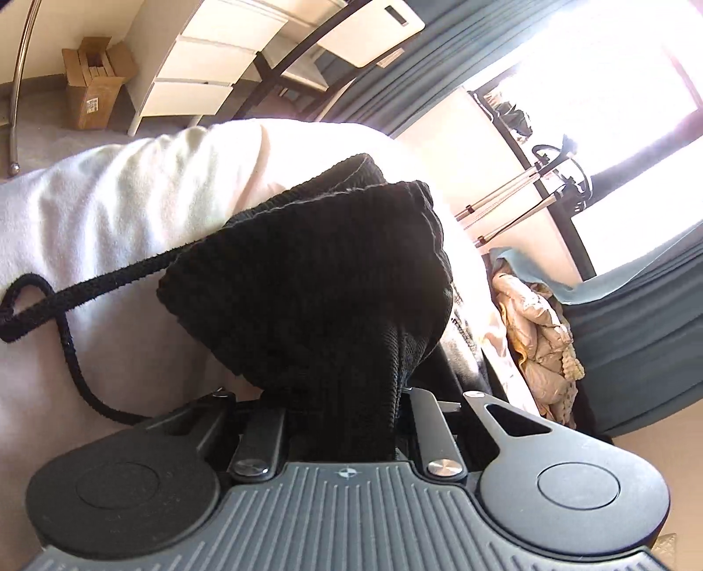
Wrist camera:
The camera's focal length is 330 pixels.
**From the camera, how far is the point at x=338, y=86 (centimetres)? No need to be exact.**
127 cm.

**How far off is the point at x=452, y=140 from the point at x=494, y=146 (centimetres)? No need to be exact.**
24 cm.

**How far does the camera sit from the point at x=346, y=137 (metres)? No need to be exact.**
0.51 m.

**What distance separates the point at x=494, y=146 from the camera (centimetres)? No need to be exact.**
150 cm.

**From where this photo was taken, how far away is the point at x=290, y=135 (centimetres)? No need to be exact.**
37 cm.

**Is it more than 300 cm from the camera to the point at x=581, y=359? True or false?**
False.

